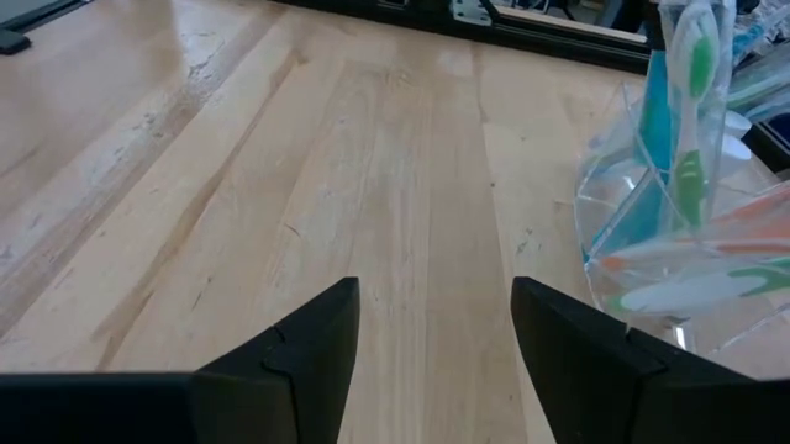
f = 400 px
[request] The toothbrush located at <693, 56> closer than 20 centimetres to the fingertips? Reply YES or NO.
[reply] YES
